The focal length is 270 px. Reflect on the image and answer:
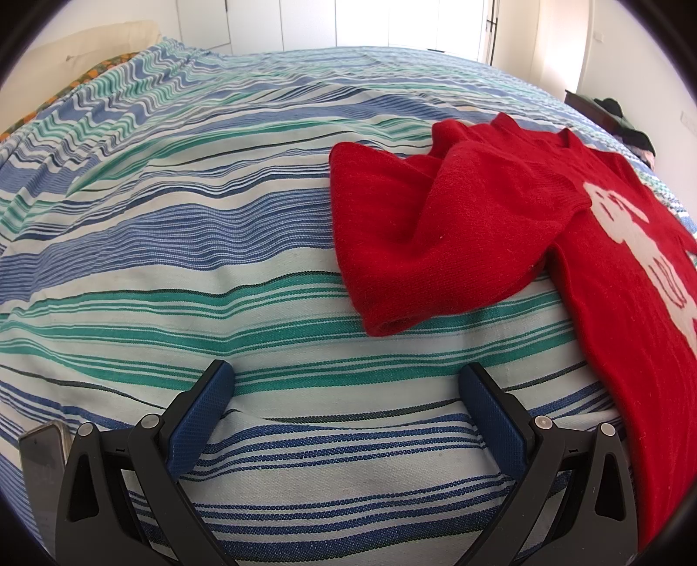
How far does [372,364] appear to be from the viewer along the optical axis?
0.313ft

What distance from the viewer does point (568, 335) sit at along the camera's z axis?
8.7cm

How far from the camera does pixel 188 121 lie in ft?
0.836

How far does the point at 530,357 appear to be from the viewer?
0.086m

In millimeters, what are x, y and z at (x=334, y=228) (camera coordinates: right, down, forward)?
(-4, -25, 111)

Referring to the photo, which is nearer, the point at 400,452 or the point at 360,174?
the point at 400,452

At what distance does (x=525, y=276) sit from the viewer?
0.330ft

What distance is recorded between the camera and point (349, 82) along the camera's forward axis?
1.147 feet

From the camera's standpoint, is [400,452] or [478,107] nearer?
[400,452]

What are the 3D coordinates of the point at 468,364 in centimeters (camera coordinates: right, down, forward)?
(4.6, 2.8, 8.9)

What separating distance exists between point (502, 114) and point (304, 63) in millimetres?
642

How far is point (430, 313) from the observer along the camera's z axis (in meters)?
0.083

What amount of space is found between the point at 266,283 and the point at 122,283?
0.083 meters

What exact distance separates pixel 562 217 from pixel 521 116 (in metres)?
0.306

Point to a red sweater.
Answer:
[610,270]

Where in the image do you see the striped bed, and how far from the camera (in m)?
(174, 244), 0.127 m

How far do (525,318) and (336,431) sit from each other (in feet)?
0.292

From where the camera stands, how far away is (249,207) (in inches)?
5.82

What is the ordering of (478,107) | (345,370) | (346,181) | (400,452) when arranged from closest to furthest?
(400,452) < (345,370) < (346,181) < (478,107)
